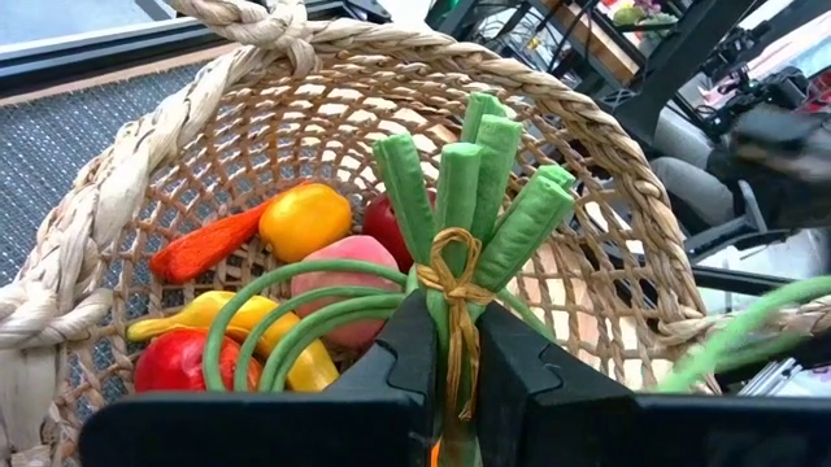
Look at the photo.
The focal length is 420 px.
Operator: In the picture, is the red pepper further left or further right than the lemon?
Robot: left
Operator: Vertical direction only, in the image: which way is the carrot from the red pepper, up or down?
Robot: up
Operator: with the red pepper as reference, is the lemon up or down in the image
Robot: up
Operator: Compared with 15 mm, is the carrot narrower?
Robot: no
